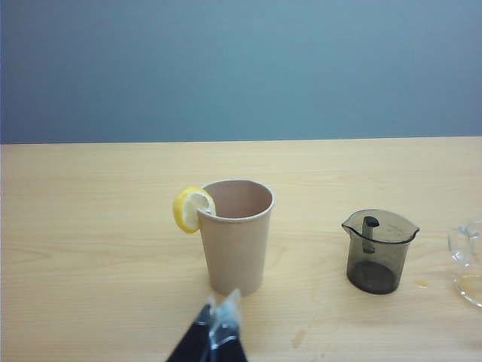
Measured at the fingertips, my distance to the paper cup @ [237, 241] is 189mm.
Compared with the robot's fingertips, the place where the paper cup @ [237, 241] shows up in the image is higher.
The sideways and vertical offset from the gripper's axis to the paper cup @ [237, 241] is 1mm to the left and 102mm down.
